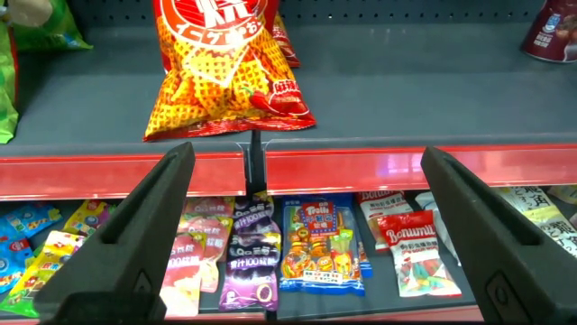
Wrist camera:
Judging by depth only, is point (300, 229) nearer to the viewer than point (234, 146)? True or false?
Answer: false
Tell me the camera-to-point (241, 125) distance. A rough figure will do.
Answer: 27 centimeters or so.
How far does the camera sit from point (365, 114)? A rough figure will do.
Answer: It's roughly 30 centimeters from the lens.
